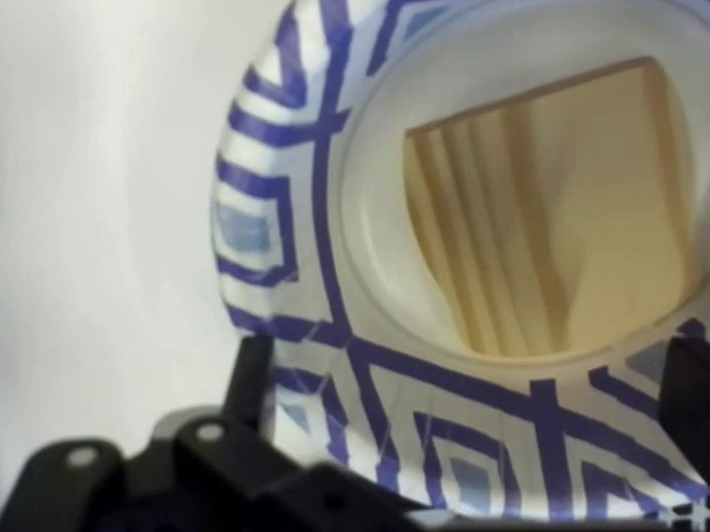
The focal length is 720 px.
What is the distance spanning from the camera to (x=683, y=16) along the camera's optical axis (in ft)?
0.491

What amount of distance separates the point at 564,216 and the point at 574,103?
0.026m

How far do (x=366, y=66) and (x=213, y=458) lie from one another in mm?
85

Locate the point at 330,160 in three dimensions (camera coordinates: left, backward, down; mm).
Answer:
(6, -160, -24)

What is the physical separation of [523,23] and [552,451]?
99 mm

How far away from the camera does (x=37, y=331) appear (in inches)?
7.77

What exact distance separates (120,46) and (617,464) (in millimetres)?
152

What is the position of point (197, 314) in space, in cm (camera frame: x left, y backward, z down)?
(4.3, -19.4, 1.3)

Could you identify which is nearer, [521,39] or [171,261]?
[521,39]

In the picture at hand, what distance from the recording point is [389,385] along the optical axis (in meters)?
0.178

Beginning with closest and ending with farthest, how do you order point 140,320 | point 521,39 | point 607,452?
point 521,39 → point 607,452 → point 140,320

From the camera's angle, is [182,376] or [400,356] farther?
[182,376]

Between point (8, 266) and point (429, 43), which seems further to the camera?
point (8, 266)

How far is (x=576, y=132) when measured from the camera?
0.529ft

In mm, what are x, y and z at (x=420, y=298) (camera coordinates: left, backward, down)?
(-16, -182, 8)

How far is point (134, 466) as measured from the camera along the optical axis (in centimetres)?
11.2

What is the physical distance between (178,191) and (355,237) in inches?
1.80

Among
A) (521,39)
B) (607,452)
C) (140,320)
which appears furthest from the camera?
(140,320)

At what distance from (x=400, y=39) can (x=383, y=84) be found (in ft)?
0.044

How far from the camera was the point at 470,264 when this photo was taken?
6.92 inches

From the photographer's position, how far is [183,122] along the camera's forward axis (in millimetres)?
170

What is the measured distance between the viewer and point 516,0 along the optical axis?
14.9 centimetres

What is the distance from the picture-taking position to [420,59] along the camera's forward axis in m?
0.157
